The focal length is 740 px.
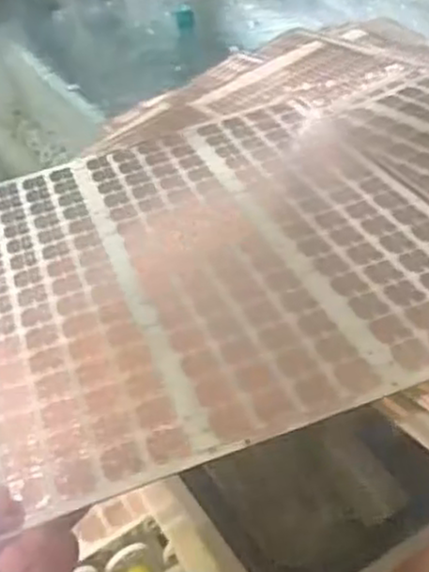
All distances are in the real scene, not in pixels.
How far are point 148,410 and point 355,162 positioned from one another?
0.284 meters

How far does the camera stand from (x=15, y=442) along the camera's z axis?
1.296 feet

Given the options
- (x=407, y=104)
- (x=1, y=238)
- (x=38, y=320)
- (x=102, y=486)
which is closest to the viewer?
(x=102, y=486)

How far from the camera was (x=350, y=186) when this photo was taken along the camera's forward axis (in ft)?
1.807

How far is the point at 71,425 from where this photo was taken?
0.398 m

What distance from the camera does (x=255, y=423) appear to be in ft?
1.229

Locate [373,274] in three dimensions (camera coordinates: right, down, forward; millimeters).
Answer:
(100, -7, 463)

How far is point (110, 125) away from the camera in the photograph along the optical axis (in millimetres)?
732

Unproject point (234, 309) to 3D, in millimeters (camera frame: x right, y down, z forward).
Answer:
(12, 15, 459)

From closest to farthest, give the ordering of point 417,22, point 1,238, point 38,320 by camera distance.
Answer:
1. point 38,320
2. point 1,238
3. point 417,22

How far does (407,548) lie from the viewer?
0.402 meters

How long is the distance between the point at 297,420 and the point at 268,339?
0.068 metres

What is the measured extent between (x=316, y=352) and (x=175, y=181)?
0.254 metres

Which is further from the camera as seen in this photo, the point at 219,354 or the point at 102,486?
the point at 219,354

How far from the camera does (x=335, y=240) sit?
0.498 metres

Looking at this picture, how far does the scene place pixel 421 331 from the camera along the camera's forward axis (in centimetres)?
41.1

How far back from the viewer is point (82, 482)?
36.1cm

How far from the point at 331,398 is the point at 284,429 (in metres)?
0.031

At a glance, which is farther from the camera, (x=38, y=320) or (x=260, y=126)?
(x=260, y=126)

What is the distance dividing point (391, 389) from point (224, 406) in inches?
3.44

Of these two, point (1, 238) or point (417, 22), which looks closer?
point (1, 238)

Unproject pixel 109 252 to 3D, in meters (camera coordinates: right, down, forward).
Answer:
(-0.075, -0.024, 0.538)

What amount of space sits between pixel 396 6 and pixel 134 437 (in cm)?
67.9
